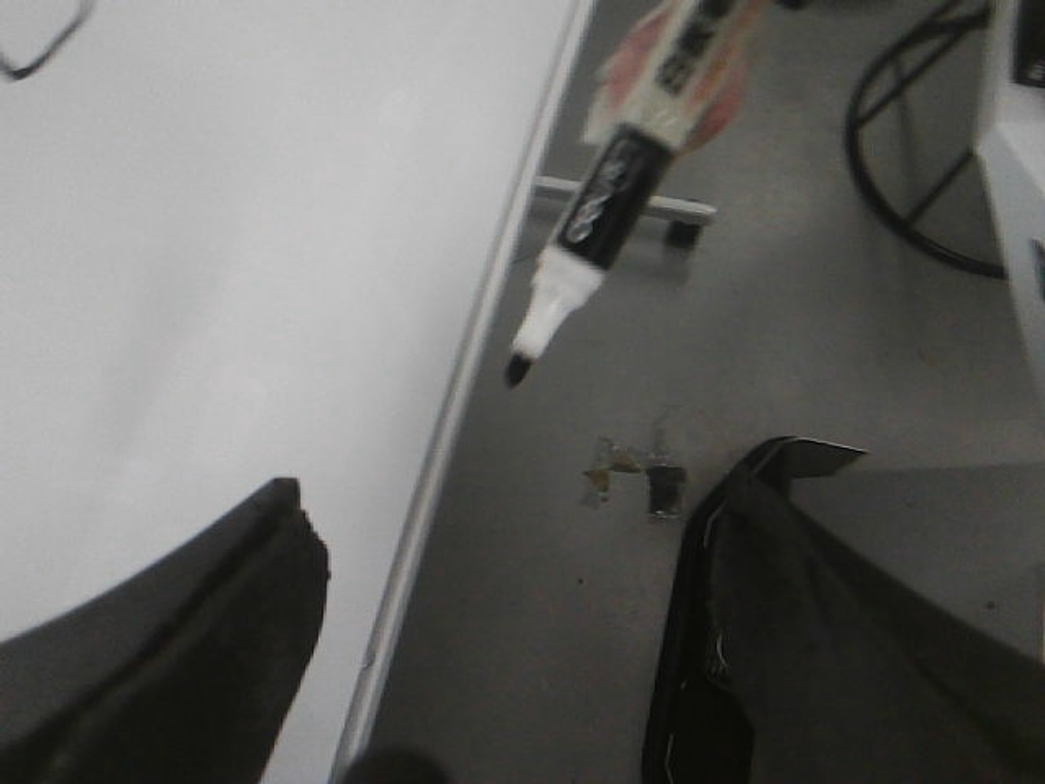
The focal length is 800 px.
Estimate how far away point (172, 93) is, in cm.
31.6
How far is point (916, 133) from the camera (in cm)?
132.0
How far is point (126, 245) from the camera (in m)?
0.303
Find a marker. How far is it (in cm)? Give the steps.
Pixel: (683, 77)
Edge pixels: (591, 168), (649, 199)
Apparent size = √((649 − 591)² + (199 − 168)²) = 66 px
True size ≈ 1.4 cm
Depth = focal length × true size ÷ apparent size = 800 × 1.4 ÷ 66 = 17.0 cm
